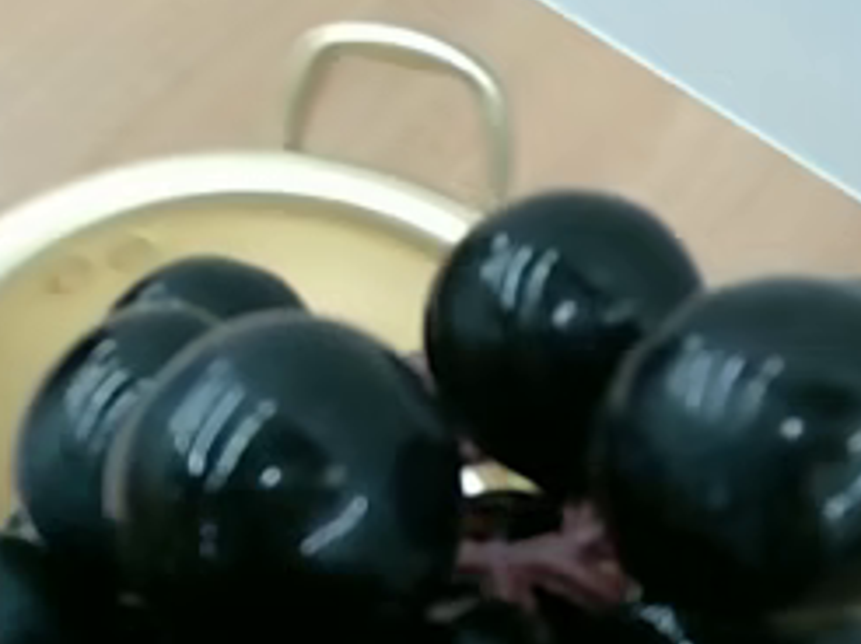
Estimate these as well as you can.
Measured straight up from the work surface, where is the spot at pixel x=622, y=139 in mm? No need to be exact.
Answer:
0
